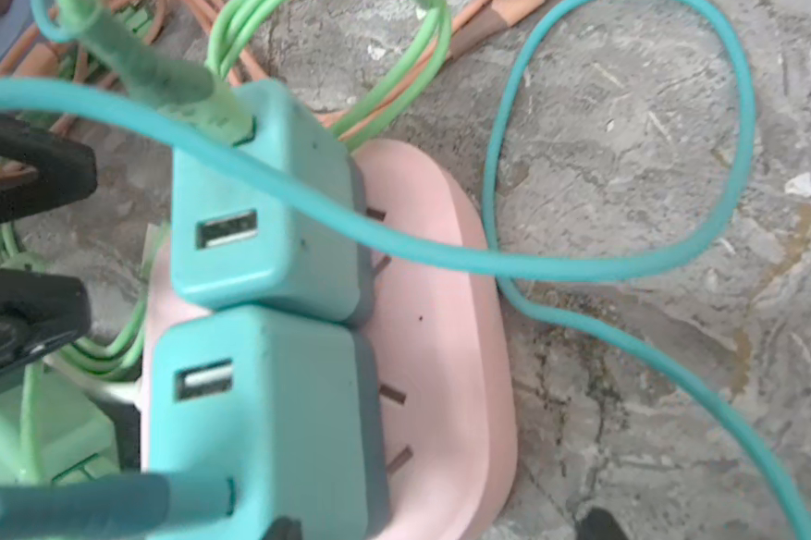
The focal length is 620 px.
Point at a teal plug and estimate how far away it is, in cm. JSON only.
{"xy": [265, 383], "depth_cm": 10.4}
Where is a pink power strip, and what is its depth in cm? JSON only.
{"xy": [438, 340], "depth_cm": 13.8}
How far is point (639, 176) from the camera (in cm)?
16.6
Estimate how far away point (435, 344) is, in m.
0.138
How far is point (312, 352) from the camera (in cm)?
11.5
